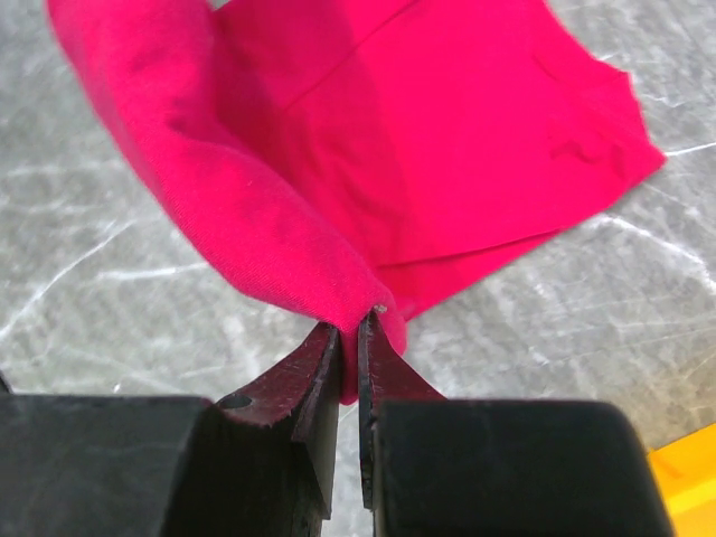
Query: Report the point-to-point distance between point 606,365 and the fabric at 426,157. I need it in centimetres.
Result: 19 cm
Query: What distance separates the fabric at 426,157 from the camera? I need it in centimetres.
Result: 29 cm
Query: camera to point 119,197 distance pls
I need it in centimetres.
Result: 31 cm
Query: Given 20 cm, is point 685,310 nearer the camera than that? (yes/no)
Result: no
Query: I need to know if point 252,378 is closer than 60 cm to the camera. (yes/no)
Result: yes
